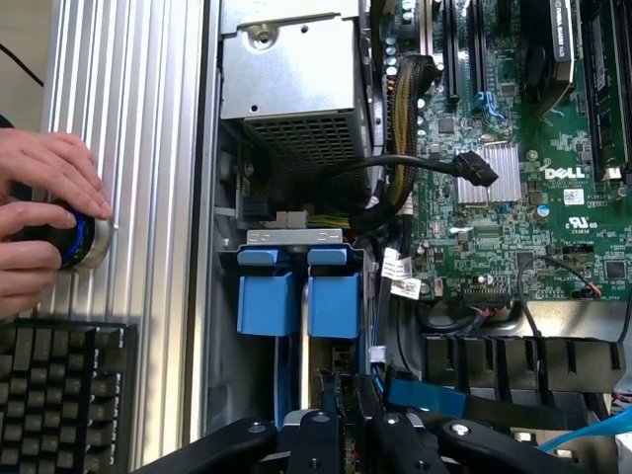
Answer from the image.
### Depth reading at the surface at <78, 21>?
42.2 centimeters

### Depth reading at the surface at <509, 33>?
30.7 centimeters

### Depth reading at the surface at <246, 320>?
17.5 centimeters

### Depth reading at the surface at <154, 338>?
35.6 centimeters

